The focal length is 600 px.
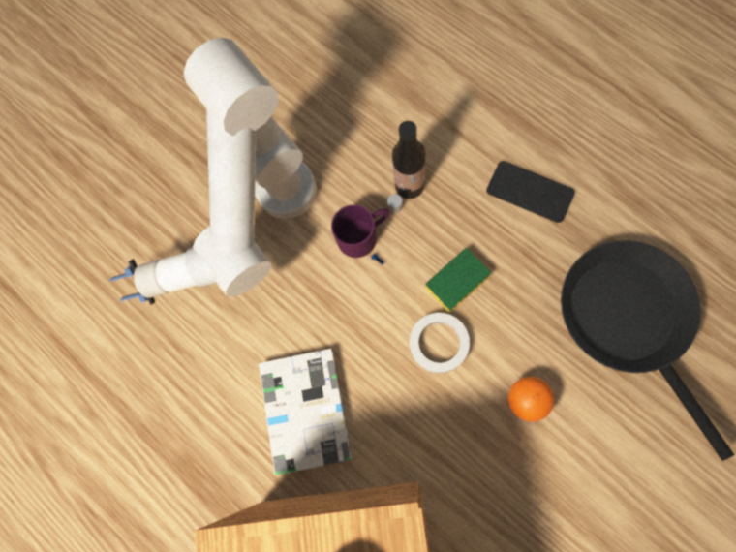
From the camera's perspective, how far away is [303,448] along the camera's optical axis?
106.1cm

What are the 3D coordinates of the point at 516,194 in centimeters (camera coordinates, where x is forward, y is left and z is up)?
(117.1, -28.9, 15.9)

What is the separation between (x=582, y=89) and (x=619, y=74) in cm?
8.3

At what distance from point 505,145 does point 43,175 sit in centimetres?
96.5

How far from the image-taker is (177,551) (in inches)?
41.93

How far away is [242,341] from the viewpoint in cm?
115.1

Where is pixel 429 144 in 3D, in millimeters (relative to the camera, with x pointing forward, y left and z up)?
(1222, -125, 266)

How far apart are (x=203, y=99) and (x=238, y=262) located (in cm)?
26.7

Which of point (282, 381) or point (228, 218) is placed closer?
point (228, 218)

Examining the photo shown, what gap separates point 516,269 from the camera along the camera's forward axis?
1142 millimetres

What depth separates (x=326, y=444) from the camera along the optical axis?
106.0cm

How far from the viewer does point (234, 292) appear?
1.027 meters

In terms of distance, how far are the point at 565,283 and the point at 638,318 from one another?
154mm

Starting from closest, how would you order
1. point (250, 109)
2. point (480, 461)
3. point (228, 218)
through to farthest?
point (250, 109) < point (228, 218) < point (480, 461)

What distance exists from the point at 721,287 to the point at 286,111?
914 millimetres

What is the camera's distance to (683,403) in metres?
1.013

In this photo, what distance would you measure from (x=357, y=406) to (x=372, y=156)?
1.632ft

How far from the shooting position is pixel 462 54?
1268 millimetres

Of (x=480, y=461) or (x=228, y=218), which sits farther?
(x=480, y=461)

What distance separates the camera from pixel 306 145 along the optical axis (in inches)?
48.97

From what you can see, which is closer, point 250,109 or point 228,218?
point 250,109

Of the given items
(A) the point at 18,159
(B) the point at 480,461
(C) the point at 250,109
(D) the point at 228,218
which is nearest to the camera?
(C) the point at 250,109

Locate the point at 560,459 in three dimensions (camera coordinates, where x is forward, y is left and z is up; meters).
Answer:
(1.051, -0.335, -0.320)
